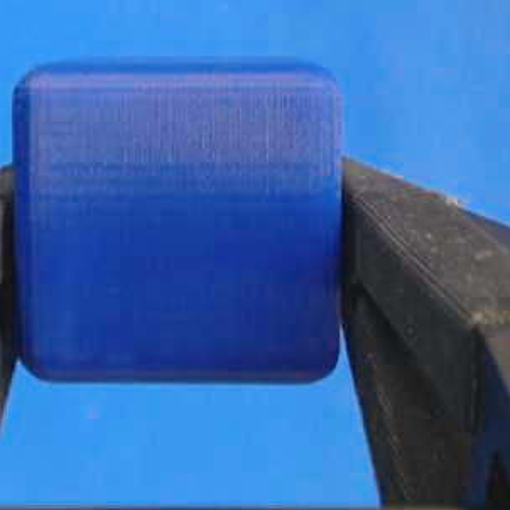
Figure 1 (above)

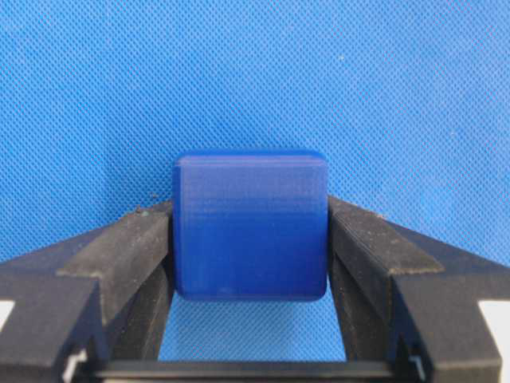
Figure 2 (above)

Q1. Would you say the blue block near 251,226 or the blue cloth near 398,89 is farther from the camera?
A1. The blue cloth.

